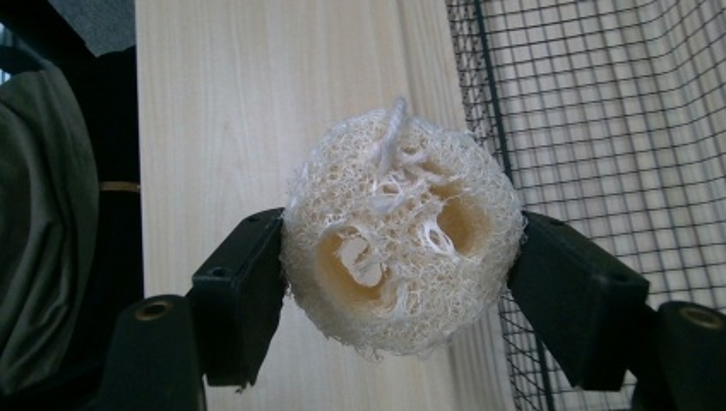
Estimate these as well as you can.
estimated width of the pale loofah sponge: 4.9 cm.
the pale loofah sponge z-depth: 7.7 cm.
